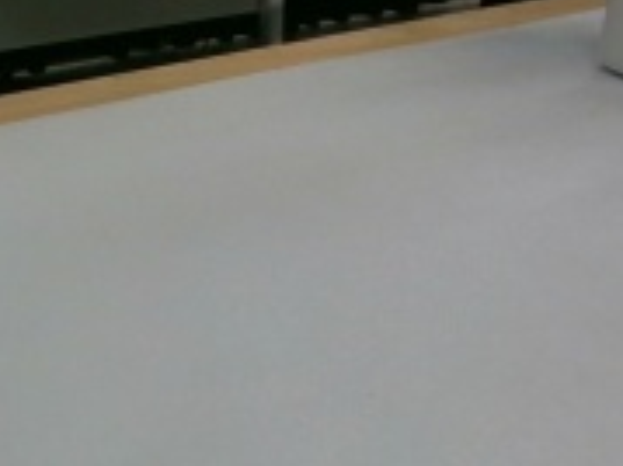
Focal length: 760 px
the point at (92,269) z distance from camera - 29.4 cm
3D dist the point at (200,321) to the point at (92,269) - 5.7 cm
range to the point at (321,370) - 25.1 cm
the point at (516,85) z-depth - 48.4 cm
estimated 3D distance, the point at (600,356) to the point at (321,370) - 9.5 cm
the point at (600,356) distance from lens - 26.5 cm
the point at (95,203) camera depth - 33.8 cm
estimated depth of the point at (106,346) - 25.4 cm
